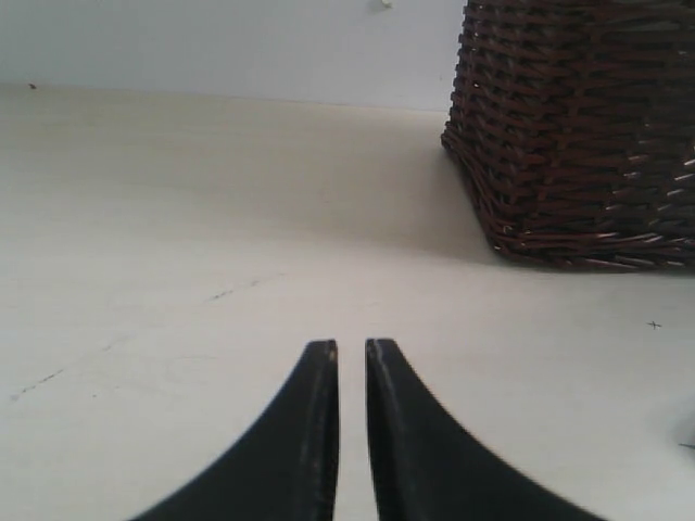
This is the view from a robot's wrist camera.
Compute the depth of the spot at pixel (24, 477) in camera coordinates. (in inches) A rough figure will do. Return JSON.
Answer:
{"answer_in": 10}
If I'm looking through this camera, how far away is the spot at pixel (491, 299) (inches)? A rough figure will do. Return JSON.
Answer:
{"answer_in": 15}
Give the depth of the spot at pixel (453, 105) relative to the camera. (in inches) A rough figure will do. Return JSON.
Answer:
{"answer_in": 22}
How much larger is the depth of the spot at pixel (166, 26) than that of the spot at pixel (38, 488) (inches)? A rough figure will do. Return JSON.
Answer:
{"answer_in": 15}
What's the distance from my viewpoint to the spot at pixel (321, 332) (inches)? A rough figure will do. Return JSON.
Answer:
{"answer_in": 13}
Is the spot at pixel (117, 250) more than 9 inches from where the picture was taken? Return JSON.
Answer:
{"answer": true}
